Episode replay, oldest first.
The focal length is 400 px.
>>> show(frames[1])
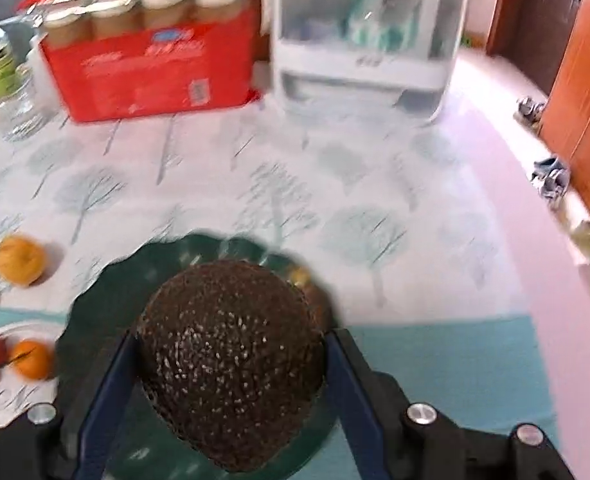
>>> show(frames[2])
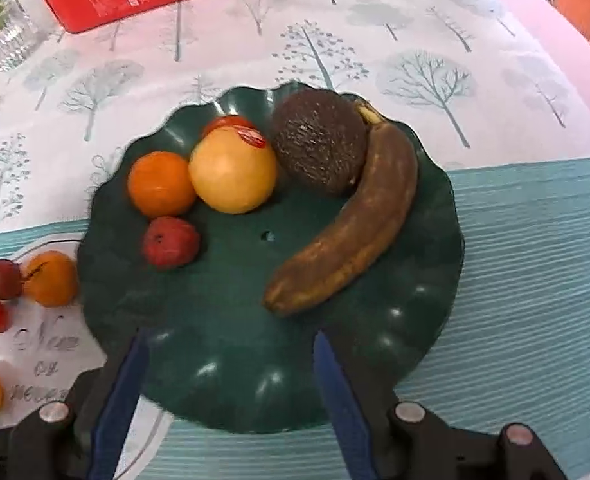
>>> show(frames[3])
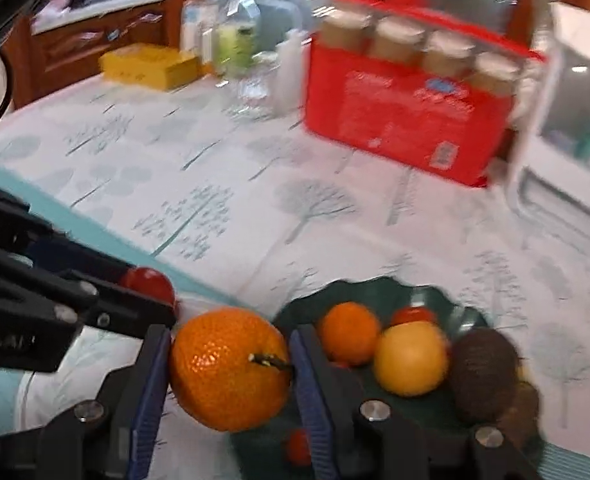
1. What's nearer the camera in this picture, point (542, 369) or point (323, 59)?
point (542, 369)
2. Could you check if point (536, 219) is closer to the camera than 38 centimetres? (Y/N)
N
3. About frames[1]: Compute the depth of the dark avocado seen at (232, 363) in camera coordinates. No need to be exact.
about 10 centimetres
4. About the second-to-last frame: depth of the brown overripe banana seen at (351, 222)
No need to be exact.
about 21 centimetres
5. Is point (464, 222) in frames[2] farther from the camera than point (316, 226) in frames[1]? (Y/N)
N
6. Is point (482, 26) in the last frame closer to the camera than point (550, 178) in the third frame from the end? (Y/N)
Y
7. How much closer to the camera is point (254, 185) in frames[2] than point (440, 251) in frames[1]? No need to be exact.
18 centimetres
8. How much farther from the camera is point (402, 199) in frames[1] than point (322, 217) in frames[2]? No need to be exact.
20 centimetres
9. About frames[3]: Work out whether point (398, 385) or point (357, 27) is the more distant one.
point (357, 27)
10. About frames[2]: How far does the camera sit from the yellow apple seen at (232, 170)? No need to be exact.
about 22 centimetres
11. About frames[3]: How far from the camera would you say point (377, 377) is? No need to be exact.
about 27 centimetres
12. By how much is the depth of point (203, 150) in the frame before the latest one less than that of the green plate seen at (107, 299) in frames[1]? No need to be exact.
9 centimetres
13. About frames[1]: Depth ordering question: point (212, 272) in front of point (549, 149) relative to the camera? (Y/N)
Y
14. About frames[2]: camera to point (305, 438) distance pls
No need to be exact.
about 20 centimetres
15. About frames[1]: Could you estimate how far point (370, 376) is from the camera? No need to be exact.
about 10 centimetres
